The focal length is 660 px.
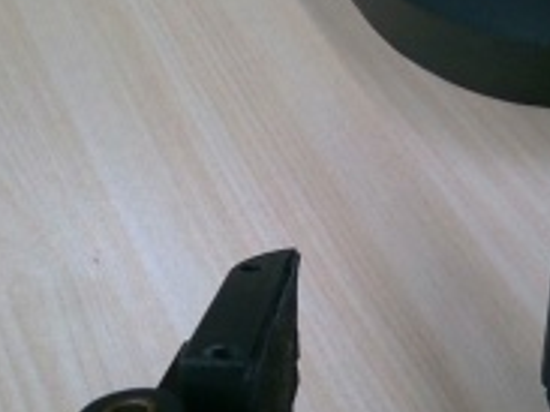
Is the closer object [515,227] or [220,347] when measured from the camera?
[220,347]

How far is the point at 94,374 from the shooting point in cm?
18.4

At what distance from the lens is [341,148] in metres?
0.18

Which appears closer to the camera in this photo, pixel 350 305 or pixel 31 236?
pixel 350 305

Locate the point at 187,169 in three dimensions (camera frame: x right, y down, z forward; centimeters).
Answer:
(-2.5, -1.0, 19.7)

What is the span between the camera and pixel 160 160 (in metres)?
0.20

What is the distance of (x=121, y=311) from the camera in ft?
0.62

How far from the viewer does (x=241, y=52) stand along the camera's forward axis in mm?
205

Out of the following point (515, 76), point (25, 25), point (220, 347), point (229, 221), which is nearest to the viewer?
point (220, 347)

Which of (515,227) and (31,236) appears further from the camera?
(31,236)

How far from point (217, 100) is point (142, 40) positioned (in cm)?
3.5

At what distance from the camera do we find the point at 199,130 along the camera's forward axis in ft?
0.66

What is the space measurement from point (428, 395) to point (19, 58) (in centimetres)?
16.9

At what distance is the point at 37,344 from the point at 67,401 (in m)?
0.02

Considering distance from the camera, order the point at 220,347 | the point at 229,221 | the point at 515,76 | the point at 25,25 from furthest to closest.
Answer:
the point at 25,25
the point at 229,221
the point at 515,76
the point at 220,347

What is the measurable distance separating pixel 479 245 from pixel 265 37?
91 millimetres

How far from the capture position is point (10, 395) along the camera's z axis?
18.9cm

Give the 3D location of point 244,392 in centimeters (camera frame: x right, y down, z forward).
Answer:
(-0.3, 2.0, 6.9)

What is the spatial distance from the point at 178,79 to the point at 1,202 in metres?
0.07

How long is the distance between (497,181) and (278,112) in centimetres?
6.6

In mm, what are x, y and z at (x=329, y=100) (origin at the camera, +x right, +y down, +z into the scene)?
(16, -30, 191)

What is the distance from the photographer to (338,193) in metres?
0.18

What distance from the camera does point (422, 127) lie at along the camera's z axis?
18.0cm
